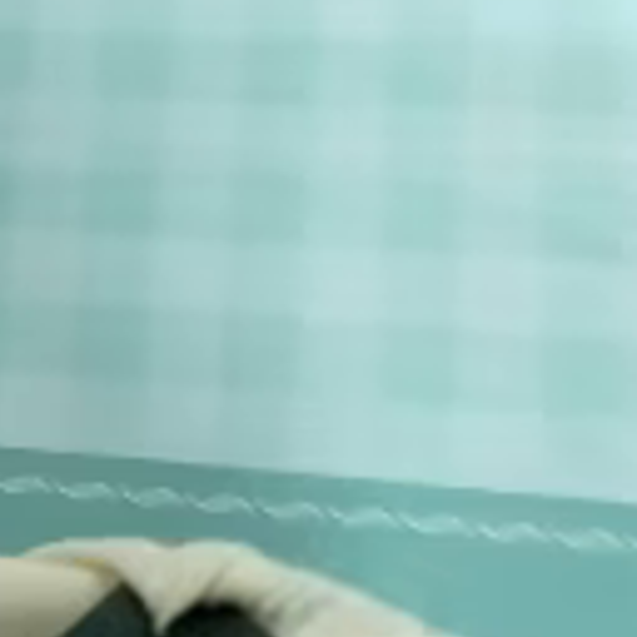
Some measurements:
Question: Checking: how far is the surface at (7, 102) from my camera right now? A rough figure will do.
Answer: 62 cm

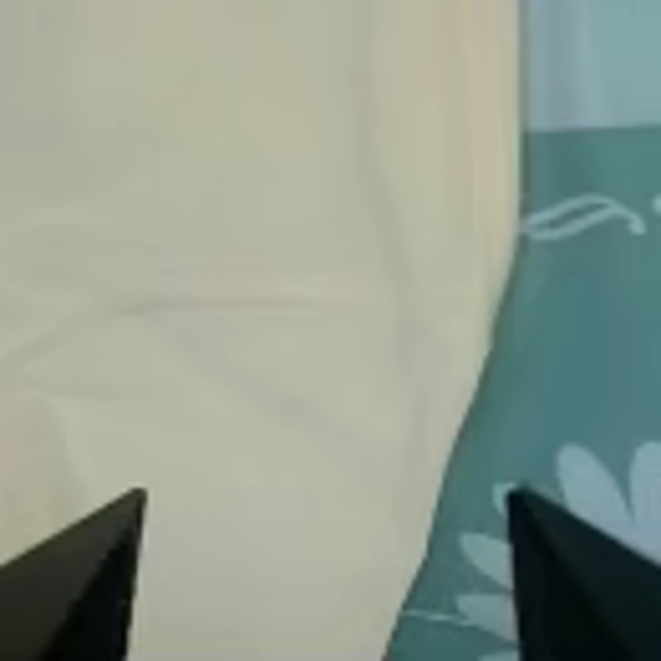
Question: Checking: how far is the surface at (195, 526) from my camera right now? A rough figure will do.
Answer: 34 cm

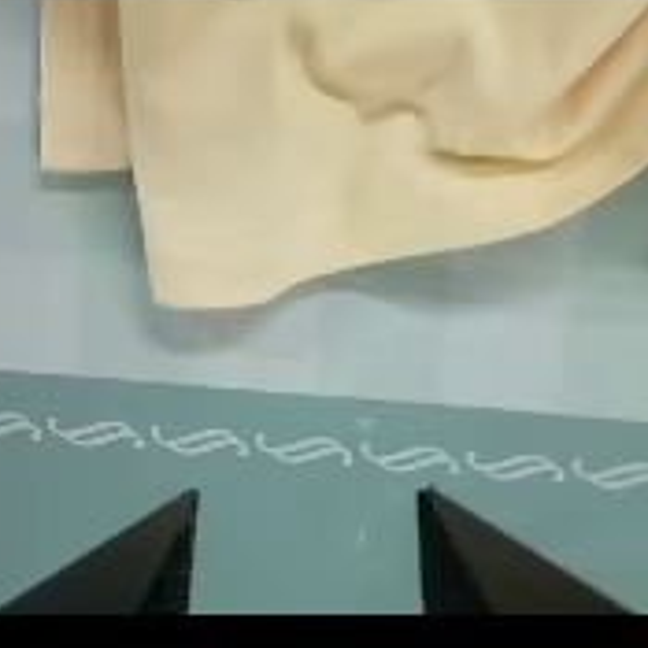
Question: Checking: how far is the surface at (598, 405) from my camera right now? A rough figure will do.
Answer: 29 cm

